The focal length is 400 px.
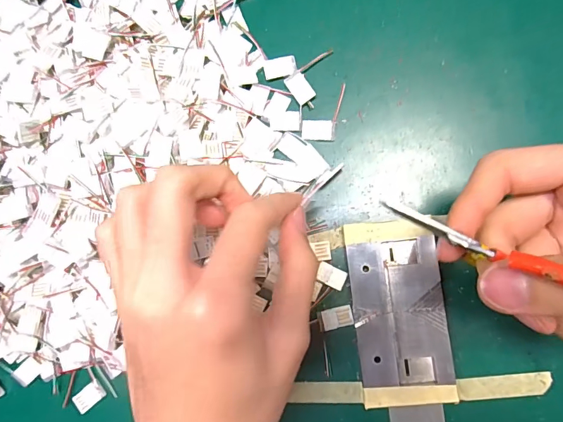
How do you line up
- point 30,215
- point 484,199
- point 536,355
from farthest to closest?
point 30,215 → point 536,355 → point 484,199

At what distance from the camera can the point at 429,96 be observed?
0.766 ft

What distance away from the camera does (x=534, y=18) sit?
8.84 inches

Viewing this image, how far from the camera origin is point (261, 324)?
17.1 cm

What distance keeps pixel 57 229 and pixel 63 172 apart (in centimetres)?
3.3

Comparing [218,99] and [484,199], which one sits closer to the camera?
[484,199]

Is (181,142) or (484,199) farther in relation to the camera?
(181,142)

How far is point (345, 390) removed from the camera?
0.741ft

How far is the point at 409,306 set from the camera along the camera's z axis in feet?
0.708

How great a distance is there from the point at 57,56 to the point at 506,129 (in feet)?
0.890

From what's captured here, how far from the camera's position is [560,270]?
0.412 ft

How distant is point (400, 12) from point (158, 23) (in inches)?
5.90

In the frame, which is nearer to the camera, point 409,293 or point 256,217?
point 256,217

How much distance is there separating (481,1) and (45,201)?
27.8 cm

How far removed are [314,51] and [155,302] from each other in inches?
7.06

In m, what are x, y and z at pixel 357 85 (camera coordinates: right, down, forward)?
(0.047, -0.076, 0.242)

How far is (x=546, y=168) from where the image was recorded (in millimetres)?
154

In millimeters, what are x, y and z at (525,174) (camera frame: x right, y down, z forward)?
(99, -15, 158)

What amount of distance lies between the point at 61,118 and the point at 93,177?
43 millimetres

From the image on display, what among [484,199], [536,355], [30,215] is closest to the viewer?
[484,199]

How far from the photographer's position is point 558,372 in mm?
209

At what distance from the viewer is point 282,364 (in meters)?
0.168

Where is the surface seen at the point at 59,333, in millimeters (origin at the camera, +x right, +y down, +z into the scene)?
(-130, 72, 240)
